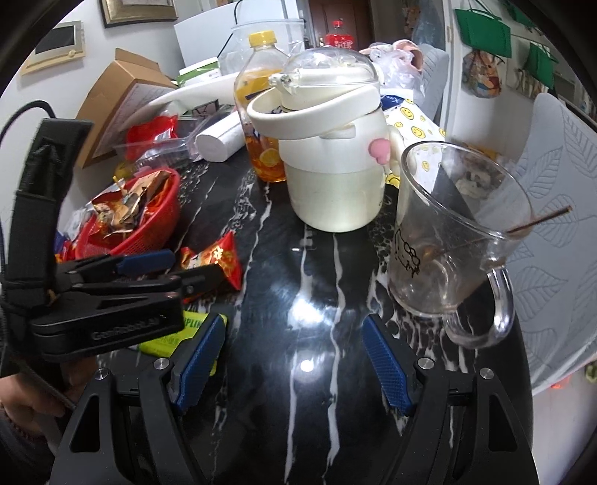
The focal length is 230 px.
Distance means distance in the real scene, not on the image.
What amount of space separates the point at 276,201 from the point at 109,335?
0.23 metres

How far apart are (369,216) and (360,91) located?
115 millimetres

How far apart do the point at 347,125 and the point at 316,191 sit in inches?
2.55

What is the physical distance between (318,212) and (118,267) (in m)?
0.18

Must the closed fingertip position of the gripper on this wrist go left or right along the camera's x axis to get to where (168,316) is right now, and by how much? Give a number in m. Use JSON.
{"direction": "left", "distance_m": 0.062}

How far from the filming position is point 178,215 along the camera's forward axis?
259 millimetres

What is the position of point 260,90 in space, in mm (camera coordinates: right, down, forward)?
(-35, -171, 194)

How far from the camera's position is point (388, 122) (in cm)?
25.6

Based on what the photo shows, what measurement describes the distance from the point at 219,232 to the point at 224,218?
0.03 metres

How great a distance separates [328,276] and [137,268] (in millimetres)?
168

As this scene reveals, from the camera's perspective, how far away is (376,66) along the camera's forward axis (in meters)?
0.12

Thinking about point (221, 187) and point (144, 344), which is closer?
point (144, 344)

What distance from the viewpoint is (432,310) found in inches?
5.56

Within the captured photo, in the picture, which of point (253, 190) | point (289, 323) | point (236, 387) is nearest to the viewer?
point (236, 387)

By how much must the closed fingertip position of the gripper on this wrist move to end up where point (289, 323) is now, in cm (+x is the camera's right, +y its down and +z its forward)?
(-0.4, 1.7, 4.6)

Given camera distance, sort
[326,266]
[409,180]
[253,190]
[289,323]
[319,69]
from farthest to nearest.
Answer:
[253,190] → [326,266] → [289,323] → [319,69] → [409,180]

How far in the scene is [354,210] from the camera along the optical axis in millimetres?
192

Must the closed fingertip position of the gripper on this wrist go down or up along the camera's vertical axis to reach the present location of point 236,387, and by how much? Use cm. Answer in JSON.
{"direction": "down", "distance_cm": 6.2}

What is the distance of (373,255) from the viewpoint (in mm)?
203

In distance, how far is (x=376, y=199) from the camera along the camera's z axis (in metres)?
0.19

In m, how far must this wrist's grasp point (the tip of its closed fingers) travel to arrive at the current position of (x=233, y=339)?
0.07

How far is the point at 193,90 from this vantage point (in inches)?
13.23

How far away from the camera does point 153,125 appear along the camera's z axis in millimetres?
384

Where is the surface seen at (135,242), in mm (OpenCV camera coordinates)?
(-157, -12, 189)

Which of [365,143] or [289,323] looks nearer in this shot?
[365,143]

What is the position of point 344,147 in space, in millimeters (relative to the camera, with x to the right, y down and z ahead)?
(35, -73, 141)

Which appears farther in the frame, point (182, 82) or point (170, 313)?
point (182, 82)
